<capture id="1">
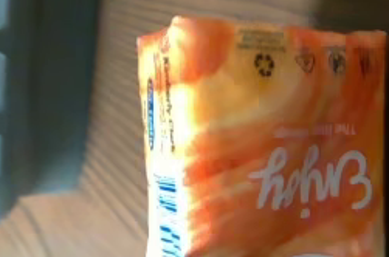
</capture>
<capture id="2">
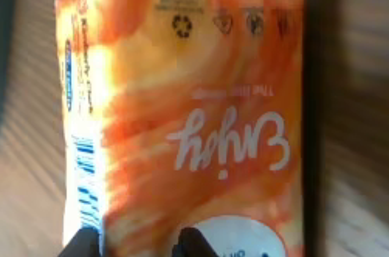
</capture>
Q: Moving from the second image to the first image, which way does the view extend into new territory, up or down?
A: up
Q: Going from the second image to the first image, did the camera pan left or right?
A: left
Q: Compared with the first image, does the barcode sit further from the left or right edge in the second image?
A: right
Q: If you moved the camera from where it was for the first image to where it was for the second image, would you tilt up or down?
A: down
